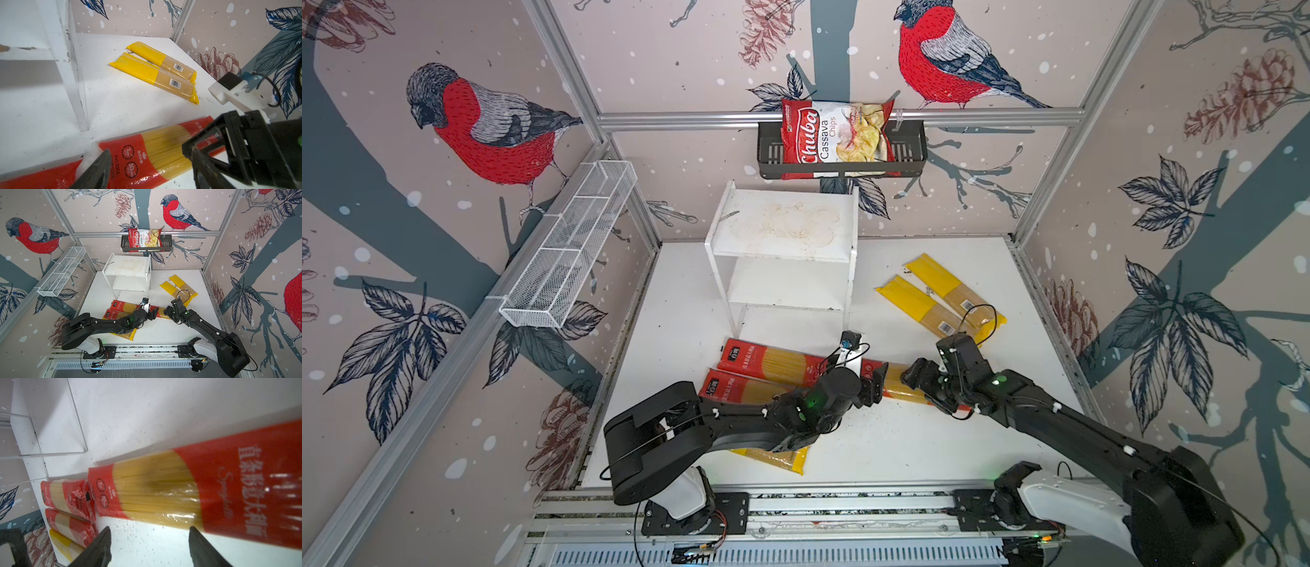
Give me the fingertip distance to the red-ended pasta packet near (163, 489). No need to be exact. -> ~42 millimetres.
